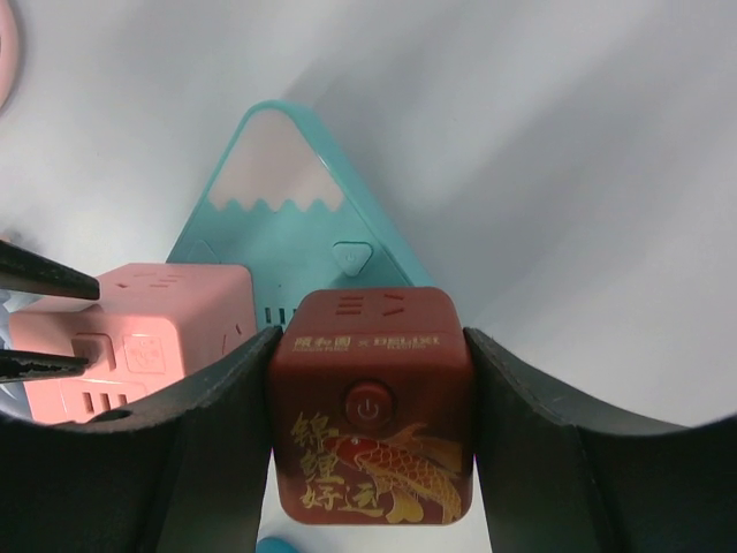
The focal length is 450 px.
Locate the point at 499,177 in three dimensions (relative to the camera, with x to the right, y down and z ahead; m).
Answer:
(0.058, -0.051, 0.213)

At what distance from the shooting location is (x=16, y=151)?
0.804 feet

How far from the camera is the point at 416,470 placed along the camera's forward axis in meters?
0.123

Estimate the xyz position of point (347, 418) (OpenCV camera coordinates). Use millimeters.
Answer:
(-8, 35, 120)

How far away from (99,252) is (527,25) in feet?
0.803

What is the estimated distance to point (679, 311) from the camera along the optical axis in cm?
20.8

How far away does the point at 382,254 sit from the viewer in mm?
182

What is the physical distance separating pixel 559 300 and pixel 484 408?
118mm

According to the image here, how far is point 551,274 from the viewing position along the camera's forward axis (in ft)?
0.703

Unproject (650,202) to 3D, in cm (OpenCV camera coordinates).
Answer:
(12.4, -3.9, 20.5)

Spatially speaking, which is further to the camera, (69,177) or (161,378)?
(69,177)

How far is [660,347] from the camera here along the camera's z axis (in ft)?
0.691

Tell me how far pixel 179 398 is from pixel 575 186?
190mm

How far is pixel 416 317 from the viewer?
0.452ft

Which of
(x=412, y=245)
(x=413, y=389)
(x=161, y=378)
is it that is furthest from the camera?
(x=412, y=245)

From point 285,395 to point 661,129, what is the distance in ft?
0.655

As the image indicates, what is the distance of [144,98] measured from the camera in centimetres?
23.3

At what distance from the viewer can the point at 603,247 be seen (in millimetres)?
210

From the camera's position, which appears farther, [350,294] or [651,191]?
[651,191]

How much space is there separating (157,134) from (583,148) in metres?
0.212

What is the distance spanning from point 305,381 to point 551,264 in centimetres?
14.3

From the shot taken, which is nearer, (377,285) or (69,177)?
(377,285)

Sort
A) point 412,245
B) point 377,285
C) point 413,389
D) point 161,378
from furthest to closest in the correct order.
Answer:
1. point 412,245
2. point 377,285
3. point 161,378
4. point 413,389
